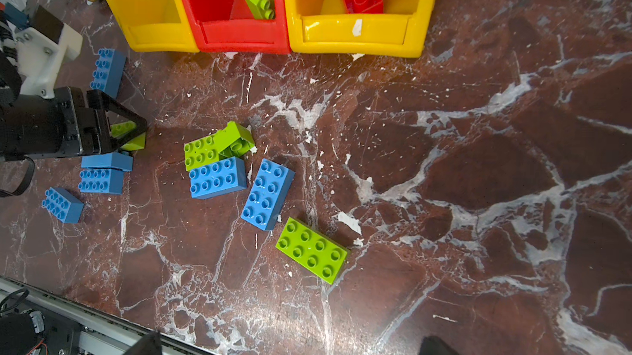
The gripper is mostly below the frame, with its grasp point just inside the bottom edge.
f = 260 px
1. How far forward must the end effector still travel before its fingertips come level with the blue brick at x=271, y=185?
around 17.9 cm
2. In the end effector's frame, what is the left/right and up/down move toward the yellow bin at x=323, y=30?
right: 3.7 cm, then up: 10.8 cm
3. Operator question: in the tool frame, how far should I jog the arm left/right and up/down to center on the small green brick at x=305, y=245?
right: 2.0 cm, then down: 6.1 cm
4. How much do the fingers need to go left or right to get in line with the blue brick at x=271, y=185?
left: 1.2 cm
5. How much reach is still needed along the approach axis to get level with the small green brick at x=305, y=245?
around 13.9 cm
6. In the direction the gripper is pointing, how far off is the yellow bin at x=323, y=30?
around 21.5 cm
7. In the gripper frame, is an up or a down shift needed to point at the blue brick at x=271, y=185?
down
